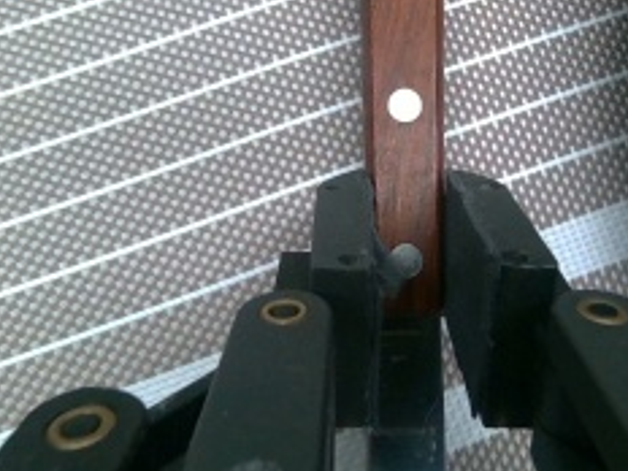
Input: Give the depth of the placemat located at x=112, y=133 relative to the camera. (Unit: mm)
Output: 119 millimeters
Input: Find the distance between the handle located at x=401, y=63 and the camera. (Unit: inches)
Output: 3.6 inches
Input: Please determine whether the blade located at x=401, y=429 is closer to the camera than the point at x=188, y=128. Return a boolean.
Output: True
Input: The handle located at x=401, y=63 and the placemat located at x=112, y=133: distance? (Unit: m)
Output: 0.061 meters
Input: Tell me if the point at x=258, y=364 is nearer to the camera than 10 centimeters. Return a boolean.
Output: True
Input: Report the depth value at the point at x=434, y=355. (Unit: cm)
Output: 9.3 centimeters
